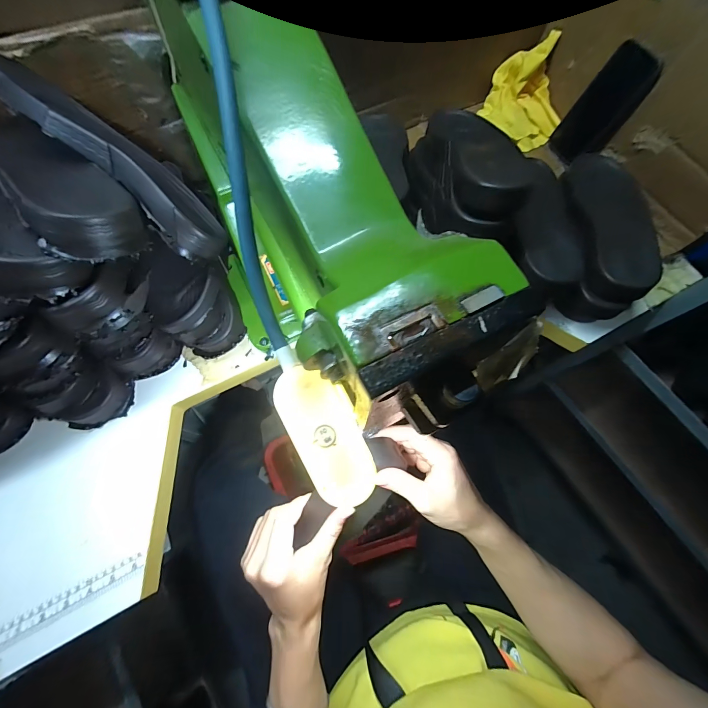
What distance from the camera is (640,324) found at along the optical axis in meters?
0.576

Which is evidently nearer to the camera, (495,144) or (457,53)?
(495,144)

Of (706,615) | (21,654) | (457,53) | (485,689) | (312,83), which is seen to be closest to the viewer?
(312,83)

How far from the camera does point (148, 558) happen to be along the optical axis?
39.0 cm

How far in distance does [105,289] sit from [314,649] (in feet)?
1.313

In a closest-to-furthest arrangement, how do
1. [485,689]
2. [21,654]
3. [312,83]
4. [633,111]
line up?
[312,83]
[485,689]
[21,654]
[633,111]

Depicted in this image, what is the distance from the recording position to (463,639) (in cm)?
37.5

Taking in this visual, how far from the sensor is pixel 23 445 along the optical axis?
0.425m

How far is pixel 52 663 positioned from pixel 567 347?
3.418ft

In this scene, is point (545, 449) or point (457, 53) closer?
point (457, 53)

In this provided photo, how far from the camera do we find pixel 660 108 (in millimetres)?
505

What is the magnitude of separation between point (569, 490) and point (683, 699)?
854mm

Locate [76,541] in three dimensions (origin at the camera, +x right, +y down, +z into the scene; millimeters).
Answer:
(-343, 233, 398)

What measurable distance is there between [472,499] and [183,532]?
88.4cm

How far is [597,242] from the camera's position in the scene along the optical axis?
457 mm

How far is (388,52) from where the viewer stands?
0.537m

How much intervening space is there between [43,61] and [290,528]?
58.2 centimetres

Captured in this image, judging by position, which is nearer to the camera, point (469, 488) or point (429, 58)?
point (469, 488)

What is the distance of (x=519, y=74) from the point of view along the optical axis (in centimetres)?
60.6

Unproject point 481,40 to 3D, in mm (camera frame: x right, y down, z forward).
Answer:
(239, -585, 600)

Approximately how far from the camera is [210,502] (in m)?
0.911

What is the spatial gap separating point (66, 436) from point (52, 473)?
0.161ft

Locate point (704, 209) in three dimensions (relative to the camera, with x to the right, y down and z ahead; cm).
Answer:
(54.1, -22.3, 49.7)
